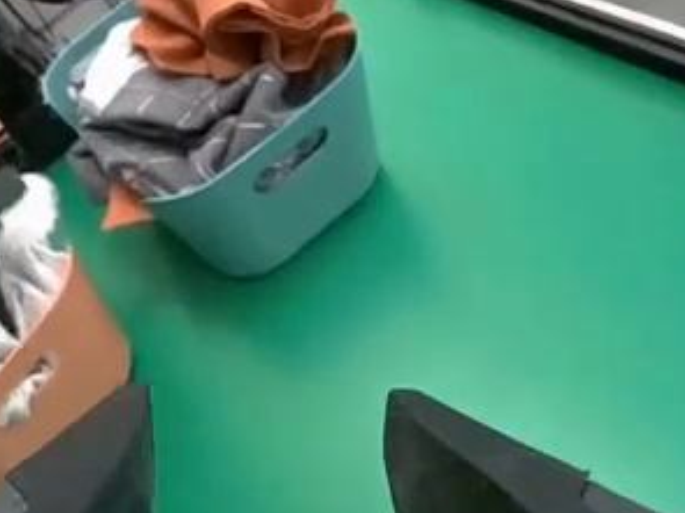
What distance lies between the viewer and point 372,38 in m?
0.71

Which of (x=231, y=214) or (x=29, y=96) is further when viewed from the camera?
(x=29, y=96)

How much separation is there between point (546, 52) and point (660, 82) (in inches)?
3.64

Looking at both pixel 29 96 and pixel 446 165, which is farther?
pixel 29 96

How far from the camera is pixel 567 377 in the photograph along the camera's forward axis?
45.4 centimetres

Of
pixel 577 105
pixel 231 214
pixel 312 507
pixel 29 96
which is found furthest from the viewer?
pixel 29 96

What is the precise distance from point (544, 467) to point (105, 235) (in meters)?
0.63

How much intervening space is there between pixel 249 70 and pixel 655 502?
333 millimetres

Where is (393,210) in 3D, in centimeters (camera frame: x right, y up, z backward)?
(3.5, 3.4, -57.5)

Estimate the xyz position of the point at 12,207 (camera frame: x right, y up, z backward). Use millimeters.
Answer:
(-221, 34, -477)

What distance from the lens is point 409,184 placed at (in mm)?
586

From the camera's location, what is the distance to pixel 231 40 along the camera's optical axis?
1.680 ft

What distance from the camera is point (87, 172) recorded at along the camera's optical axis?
564mm

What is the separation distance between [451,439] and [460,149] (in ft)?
1.70

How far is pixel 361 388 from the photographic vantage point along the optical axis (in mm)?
487

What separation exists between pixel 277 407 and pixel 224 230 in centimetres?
12.7

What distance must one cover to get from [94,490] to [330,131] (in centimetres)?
46.5

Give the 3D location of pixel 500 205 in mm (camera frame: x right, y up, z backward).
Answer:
(104, 34, -546)

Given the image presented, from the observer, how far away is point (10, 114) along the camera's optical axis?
736 millimetres

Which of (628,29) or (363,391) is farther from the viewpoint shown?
(628,29)

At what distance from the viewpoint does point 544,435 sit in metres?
0.44

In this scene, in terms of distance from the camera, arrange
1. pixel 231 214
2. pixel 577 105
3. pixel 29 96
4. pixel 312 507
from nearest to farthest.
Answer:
pixel 312 507 < pixel 231 214 < pixel 577 105 < pixel 29 96

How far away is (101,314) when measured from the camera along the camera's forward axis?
0.51 meters
